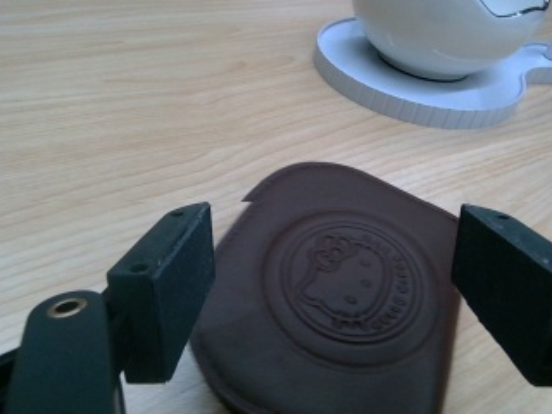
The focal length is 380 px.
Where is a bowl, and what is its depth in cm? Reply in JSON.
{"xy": [442, 33], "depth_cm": 23.3}
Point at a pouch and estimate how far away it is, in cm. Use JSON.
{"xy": [347, 354], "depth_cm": 10.9}
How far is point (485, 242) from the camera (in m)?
0.088
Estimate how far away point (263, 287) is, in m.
0.121
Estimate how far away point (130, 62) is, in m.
0.263
